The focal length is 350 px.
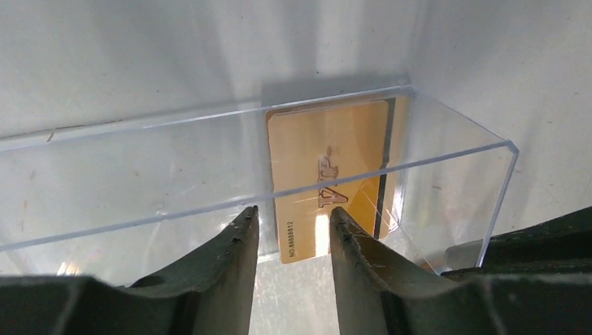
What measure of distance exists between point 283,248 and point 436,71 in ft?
0.393

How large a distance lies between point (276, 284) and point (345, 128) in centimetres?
10.7

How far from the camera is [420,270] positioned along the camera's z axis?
0.266 ft

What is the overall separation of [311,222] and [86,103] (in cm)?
11.7

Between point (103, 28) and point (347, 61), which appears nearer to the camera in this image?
point (103, 28)

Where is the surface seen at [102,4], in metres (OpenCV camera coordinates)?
(-0.065, -0.055, 0.117)

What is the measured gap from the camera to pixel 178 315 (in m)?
0.050

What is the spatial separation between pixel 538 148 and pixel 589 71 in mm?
47

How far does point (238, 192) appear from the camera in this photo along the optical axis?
0.170 meters

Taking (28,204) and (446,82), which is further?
(446,82)

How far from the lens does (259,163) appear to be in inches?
6.47

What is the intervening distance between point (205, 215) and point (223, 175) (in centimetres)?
2.5

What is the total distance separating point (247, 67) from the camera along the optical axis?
14.0cm

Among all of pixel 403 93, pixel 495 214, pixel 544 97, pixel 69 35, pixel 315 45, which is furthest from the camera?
pixel 495 214

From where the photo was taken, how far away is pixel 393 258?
8.8 centimetres

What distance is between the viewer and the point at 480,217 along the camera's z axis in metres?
0.227

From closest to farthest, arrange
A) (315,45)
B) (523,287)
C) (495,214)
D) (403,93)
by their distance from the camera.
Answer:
1. (523,287)
2. (315,45)
3. (403,93)
4. (495,214)

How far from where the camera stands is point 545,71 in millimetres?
178

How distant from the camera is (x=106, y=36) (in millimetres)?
122

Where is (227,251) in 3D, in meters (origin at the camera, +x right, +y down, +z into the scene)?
(-0.018, 0.023, 0.094)

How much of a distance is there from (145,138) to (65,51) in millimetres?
41

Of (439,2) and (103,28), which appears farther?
(439,2)

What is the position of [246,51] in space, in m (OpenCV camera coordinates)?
(-0.019, -0.045, 0.137)
